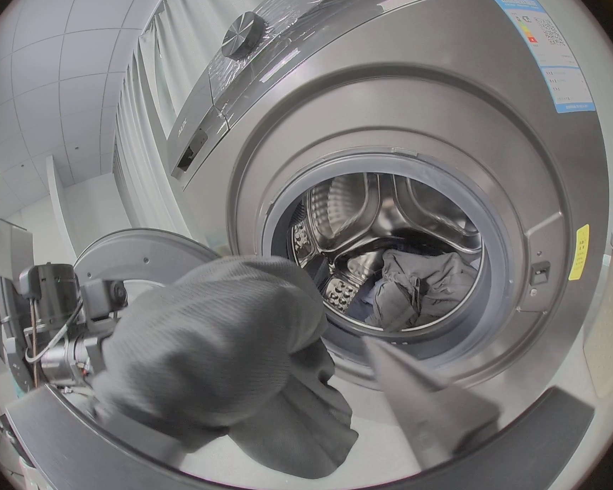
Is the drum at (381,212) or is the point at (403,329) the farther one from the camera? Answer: the drum at (381,212)
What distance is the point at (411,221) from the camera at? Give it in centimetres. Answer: approx. 39.7 cm
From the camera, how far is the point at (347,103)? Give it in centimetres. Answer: approx. 13.4 cm
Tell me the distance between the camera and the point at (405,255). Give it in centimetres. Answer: approx. 34.4 cm
